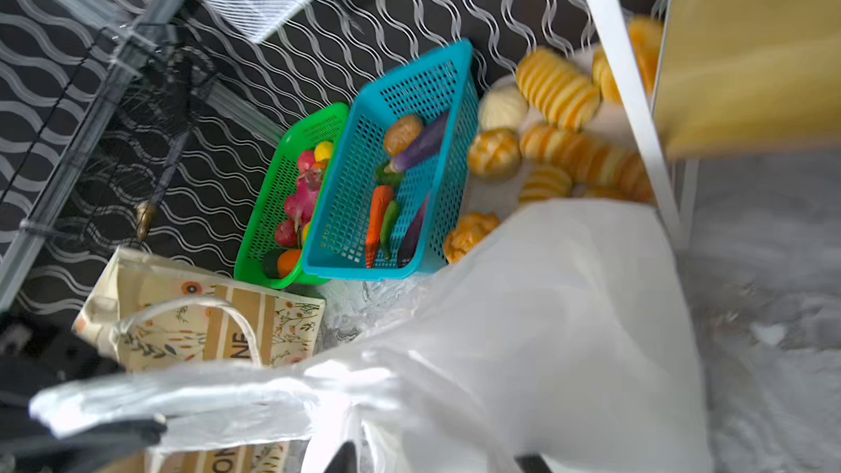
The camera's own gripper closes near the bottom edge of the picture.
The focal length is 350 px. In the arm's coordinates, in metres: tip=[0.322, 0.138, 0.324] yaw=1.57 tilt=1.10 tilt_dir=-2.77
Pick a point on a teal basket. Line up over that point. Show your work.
Teal basket: at (453, 134)
Going straight down, the gripper lands at: (633, 468)
Offset right in the image ≈ -0.106 m
Offset up in the image ≈ 0.364 m
Image right, in the arm's axes = (cos(yaw), sin(yaw)) = (cos(1.57), sin(1.57)) = (0.001, 1.000)
Image up, in the arm's axes = (-sin(yaw), cos(yaw)) = (-1.000, 0.001)
Move = offset right · image right + offset up · image up = -0.106 · (0.001, 1.000) + 0.364 · (-1.000, 0.001) = (-0.364, -0.106) m
New position = tip + move = (0.322, 0.138) + (-0.364, -0.106) = (-0.042, 0.032) m
Distance to move = √((-0.364)² + (-0.106)²) = 0.379 m
Lined up before the move (within 0.02 m)? 0.379 ≥ 0.02, so no
